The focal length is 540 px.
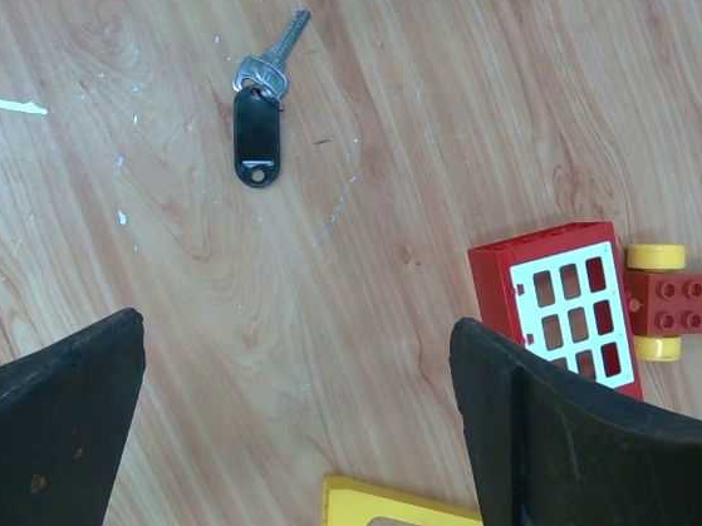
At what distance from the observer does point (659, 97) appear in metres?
0.310

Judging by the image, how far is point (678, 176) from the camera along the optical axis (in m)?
0.316

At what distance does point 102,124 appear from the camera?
243 mm

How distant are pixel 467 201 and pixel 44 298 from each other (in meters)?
0.214

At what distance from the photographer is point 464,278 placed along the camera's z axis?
289 mm

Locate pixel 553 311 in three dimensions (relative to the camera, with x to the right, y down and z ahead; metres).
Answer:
(0.097, 0.024, 0.265)

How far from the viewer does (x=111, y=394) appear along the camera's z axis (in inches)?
4.76

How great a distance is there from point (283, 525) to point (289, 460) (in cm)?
3.4

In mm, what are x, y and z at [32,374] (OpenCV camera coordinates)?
(-59, 21, 96)

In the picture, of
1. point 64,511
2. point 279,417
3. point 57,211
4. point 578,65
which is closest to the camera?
point 64,511

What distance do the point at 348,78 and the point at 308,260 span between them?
0.306 feet

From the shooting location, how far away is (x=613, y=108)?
0.997ft

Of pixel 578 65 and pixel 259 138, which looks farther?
pixel 578 65

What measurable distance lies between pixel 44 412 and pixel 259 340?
175mm

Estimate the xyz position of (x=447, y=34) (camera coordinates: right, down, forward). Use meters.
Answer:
(0.049, -0.118, 0.279)

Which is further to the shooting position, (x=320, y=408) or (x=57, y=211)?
(x=320, y=408)

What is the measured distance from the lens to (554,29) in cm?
29.3

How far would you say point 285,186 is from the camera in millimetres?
265

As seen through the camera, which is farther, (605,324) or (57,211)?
(605,324)

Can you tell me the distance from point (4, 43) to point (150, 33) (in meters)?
0.064

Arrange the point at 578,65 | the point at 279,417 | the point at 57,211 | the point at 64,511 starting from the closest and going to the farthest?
the point at 64,511 < the point at 57,211 < the point at 279,417 < the point at 578,65

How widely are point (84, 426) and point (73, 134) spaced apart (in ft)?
0.586

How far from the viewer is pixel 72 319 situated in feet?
0.802
